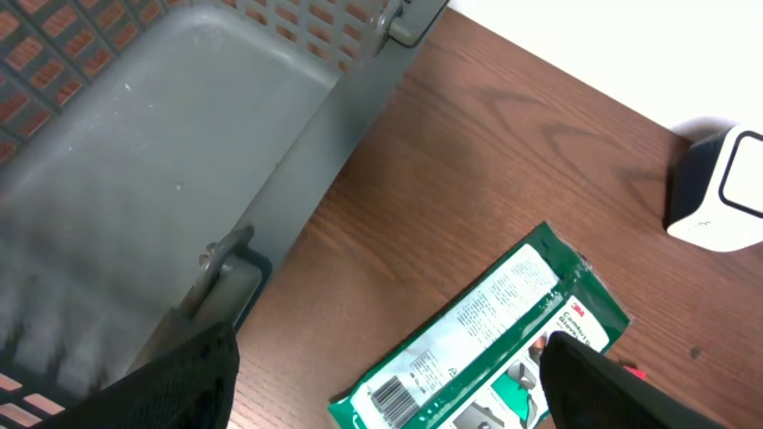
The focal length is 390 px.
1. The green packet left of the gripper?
No
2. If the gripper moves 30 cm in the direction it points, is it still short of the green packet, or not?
No
